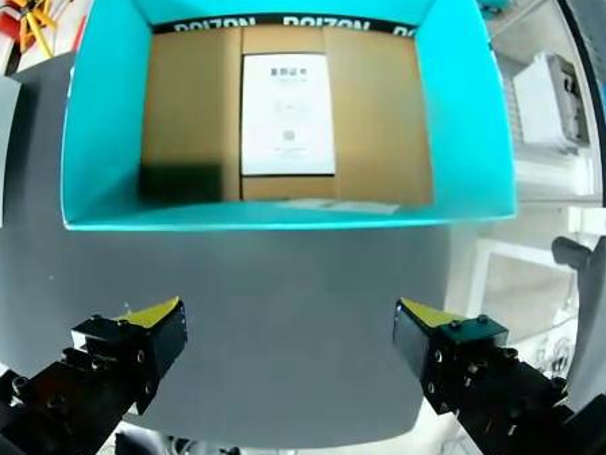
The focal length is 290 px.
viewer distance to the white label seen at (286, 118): 0.344 meters
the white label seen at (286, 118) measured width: 0.112 meters
